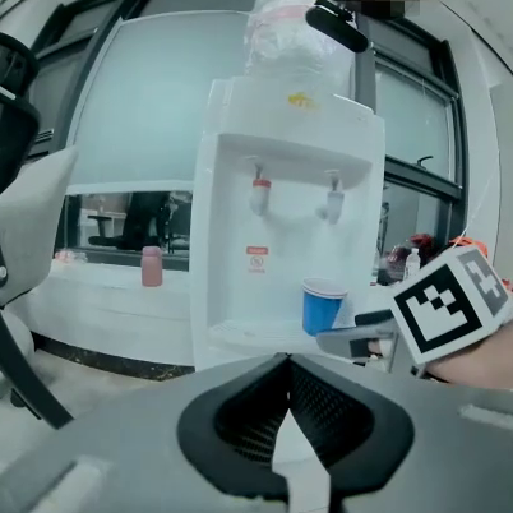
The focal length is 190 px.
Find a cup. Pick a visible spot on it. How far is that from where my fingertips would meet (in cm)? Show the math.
Where the fingertips would meet: at (299, 350), depth ≈ 11.0 cm
Cup: at (324, 296), depth ≈ 27.1 cm
Forward = object depth − fingertip depth = 27.1 − 11.0 = 16.1 cm
Right of the fingertips ≈ 4.8 cm
Down from the fingertips ≈ -0.3 cm
Distance = √(forward² + right² + down²) = √(16.1² + 4.8² + (-0.3)²) = 16.8 cm
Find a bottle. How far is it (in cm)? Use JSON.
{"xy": [412, 264], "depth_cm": 80.4}
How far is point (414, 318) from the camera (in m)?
0.13
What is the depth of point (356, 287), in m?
0.34
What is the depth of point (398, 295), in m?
0.14
